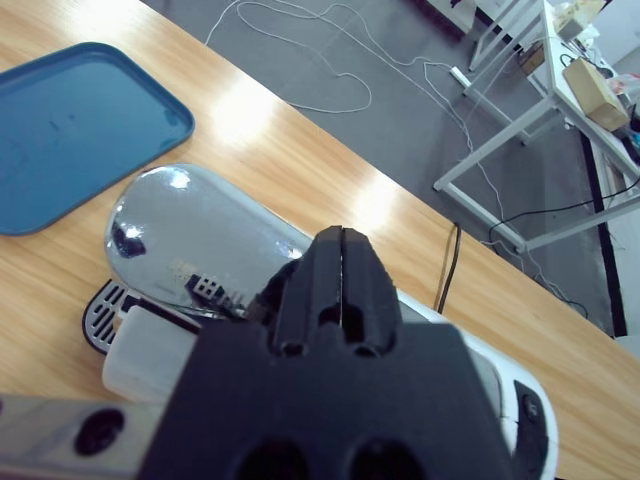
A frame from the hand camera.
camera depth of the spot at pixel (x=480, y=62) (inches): 112.1
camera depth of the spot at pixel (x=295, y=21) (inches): 73.7
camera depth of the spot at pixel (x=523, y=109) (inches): 114.1
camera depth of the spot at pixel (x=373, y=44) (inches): 86.1
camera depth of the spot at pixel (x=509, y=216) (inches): 81.6
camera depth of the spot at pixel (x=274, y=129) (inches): 16.9
